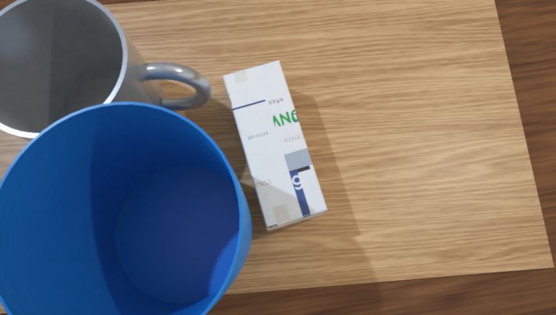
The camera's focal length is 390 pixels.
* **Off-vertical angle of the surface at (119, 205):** 4 degrees
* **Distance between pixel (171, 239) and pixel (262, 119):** 4.2 inches
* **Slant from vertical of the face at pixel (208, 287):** 90 degrees
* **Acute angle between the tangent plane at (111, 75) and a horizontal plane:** 0 degrees
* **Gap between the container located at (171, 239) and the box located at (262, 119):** 0.3 inches
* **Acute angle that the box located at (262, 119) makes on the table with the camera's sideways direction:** 73 degrees
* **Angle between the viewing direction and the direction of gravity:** 13 degrees
